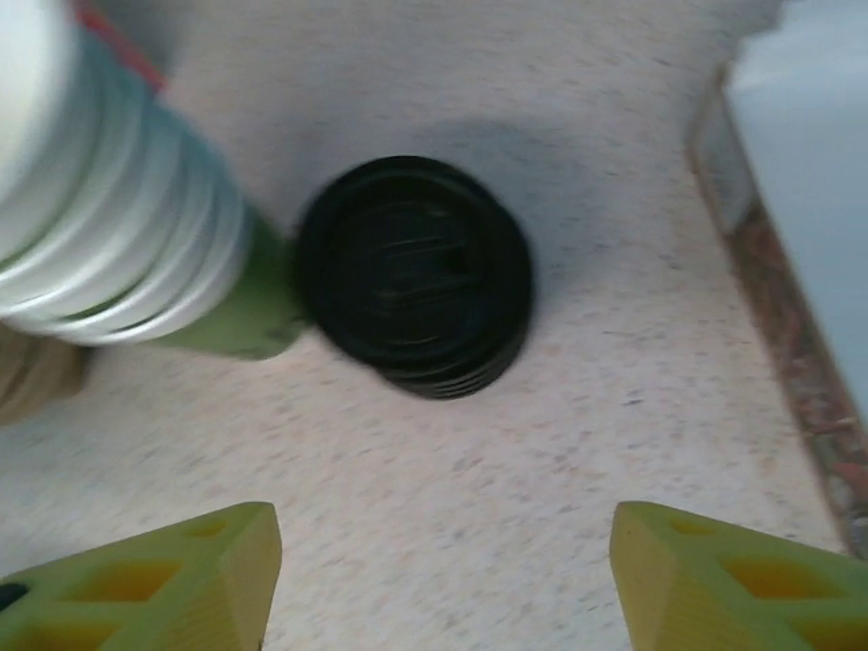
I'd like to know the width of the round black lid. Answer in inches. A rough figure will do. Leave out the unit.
4
